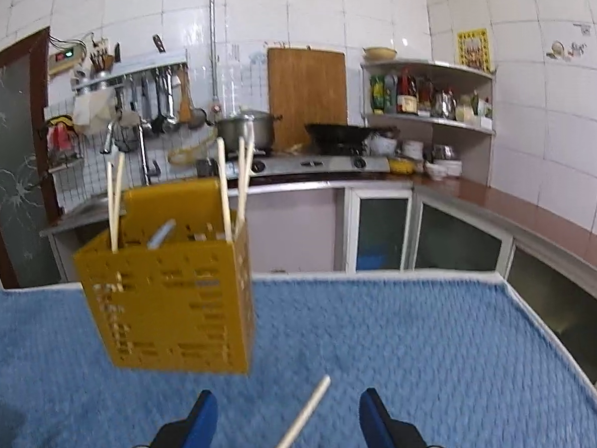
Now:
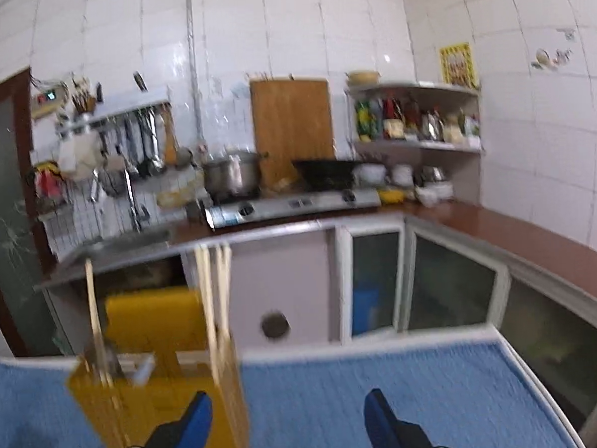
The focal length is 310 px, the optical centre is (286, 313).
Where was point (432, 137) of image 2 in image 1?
[444, 115]
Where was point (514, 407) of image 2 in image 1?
[519, 338]
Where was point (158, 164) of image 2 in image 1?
[172, 121]
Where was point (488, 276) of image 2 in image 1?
[493, 246]
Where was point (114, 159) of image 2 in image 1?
[128, 115]
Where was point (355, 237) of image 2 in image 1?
[363, 199]
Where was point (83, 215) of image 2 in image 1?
[93, 169]
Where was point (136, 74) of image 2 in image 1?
[155, 36]
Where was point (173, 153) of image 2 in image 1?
[188, 112]
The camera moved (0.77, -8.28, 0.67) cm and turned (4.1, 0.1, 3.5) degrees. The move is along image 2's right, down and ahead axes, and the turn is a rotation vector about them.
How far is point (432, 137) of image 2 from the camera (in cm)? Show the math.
Match in image 1: (444, 115)
Lens distortion: too large to triangulate
Depth: about 122.7 cm
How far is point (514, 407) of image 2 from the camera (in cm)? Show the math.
Match in image 1: (519, 338)
Lens distortion: too large to triangulate
Depth: about 29.9 cm
